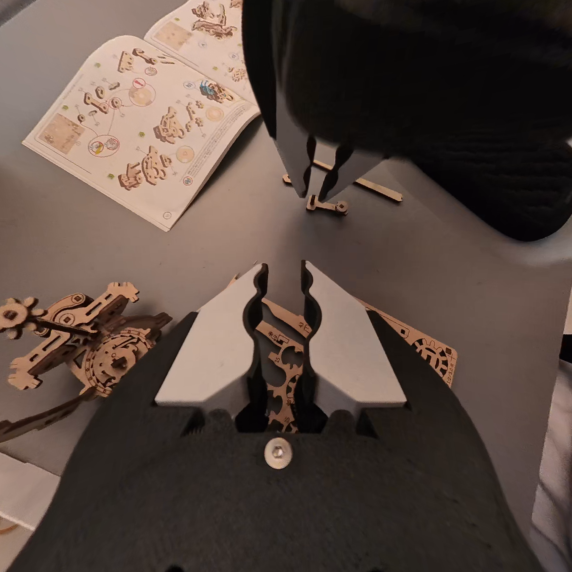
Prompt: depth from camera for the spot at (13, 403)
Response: 15.4 centimeters

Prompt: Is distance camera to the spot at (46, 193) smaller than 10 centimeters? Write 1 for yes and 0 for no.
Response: 0

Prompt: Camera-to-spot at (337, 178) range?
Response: 16.1 centimeters

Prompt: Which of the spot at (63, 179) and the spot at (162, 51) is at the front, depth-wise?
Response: The spot at (63, 179)

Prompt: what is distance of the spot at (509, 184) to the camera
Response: 21.9 centimeters

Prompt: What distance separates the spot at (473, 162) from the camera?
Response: 22.1 centimeters

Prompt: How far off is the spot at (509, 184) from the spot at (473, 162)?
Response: 3.8 centimeters

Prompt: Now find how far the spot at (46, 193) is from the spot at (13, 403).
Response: 15.3 centimeters

